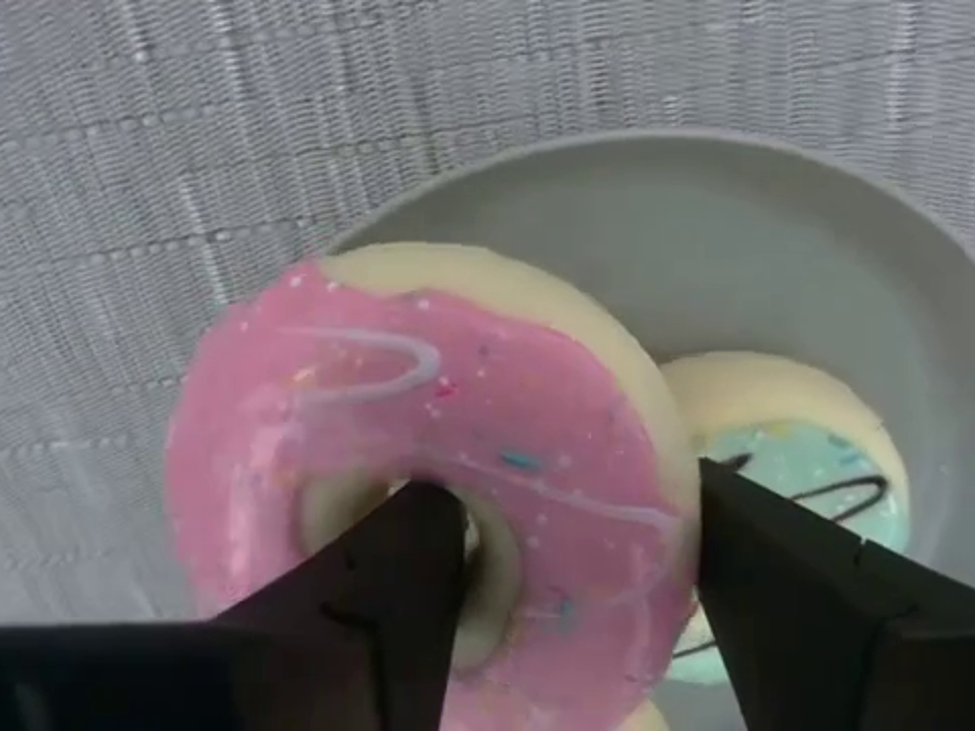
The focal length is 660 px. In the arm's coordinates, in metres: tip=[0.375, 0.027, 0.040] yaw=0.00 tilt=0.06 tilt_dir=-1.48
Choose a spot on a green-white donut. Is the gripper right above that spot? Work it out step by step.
Green-white donut: pixel (795, 478)
Going straight down, the gripper lands at: (575, 481)
Offset right in the image ≈ 0.046 m
Offset up in the image ≈ -0.011 m
Image right, in the arm's axes = (cos(yaw), sin(yaw)) = (cos(0.00), sin(0.00)) = (1.000, 0.000)
Image up, in the arm's axes = (-sin(yaw), cos(yaw)) = (0.000, 1.000)
Move = offset right × image right + offset up × image up = 0.046 × (1.000, 0.000) + (-0.011) × (0.000, 1.000) = (0.046, -0.011) m
Goal = tip + move = (0.375, 0.027) + (0.046, -0.011) = (0.421, 0.016) m
Length of the move = √(0.046² + (-0.011)²) = 0.047 m
Lined up (within 0.02 m)? 0.047 ≥ 0.02, so no
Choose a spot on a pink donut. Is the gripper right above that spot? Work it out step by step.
Pink donut: pixel (439, 439)
Going straight down, the gripper lands at: (575, 481)
Offset right in the image ≈ -0.020 m
Offset up in the image ≈ 0.019 m
Image right, in the arm's axes = (cos(yaw), sin(yaw)) = (cos(0.00), sin(0.00)) = (1.000, 0.000)
Image up, in the arm's axes = (-sin(yaw), cos(yaw)) = (0.000, 1.000)
Move = offset right × image right + offset up × image up = -0.020 × (1.000, 0.000) + 0.019 × (0.000, 1.000) = (-0.020, 0.019) m
Goal = tip + move = (0.375, 0.027) + (-0.020, 0.019) = (0.355, 0.046) m
Length of the move = √((-0.020)² + 0.019²) = 0.028 m
Lined up (within 0.02 m)? 0.028 ≥ 0.02, so no
